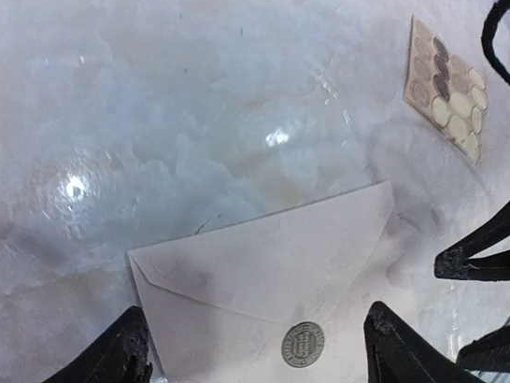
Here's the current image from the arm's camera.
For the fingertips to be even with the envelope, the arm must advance 0.045 m.
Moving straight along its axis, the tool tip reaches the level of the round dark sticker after 0.033 m.
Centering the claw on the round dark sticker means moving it 0.026 m right and 0.069 m down.
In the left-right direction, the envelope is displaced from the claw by 0.005 m right.
